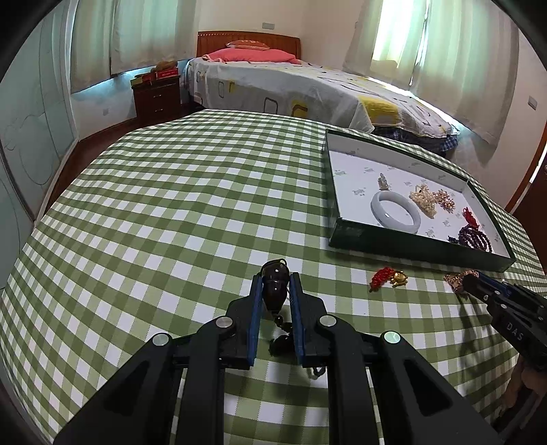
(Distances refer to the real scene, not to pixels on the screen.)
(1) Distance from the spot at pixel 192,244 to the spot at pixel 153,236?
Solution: I get 4.3 cm.
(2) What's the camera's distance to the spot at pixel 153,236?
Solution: Its depth is about 17.2 cm.
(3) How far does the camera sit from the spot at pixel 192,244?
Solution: 17.1 cm from the camera.
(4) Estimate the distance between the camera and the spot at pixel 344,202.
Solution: The camera is 22.8 cm from the spot at pixel 344,202.
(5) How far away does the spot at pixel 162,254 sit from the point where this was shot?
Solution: 16.1 cm, roughly.
